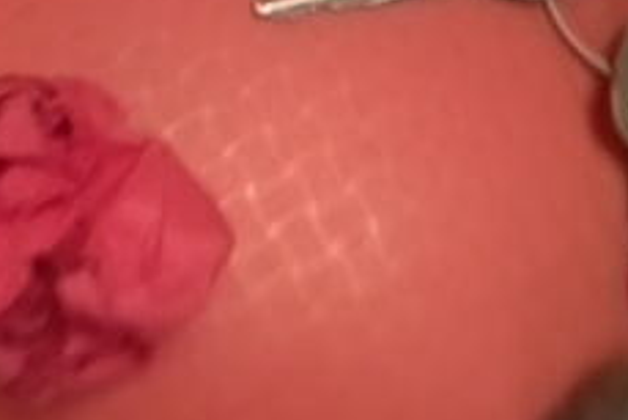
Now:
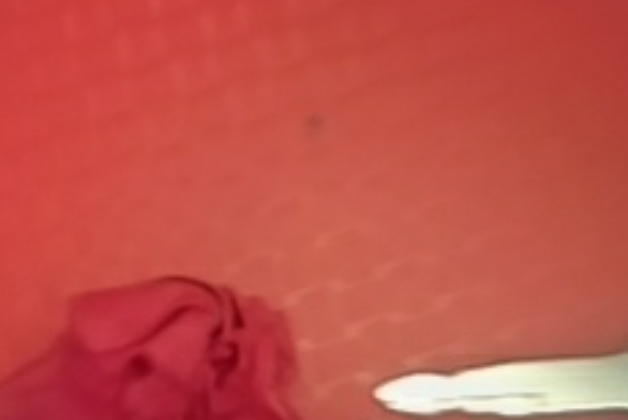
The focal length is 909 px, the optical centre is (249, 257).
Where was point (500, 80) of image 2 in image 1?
out of view
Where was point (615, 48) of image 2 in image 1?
out of view
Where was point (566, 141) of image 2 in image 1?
out of view
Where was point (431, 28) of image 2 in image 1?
out of view
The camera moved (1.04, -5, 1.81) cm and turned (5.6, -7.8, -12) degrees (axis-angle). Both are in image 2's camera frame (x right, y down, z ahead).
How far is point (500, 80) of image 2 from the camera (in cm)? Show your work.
Match in image 1: out of view, so can't triangulate
Depth ≈ 16.2 cm
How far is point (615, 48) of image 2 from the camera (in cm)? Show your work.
Match in image 1: out of view, so can't triangulate
Depth ≈ 16.3 cm
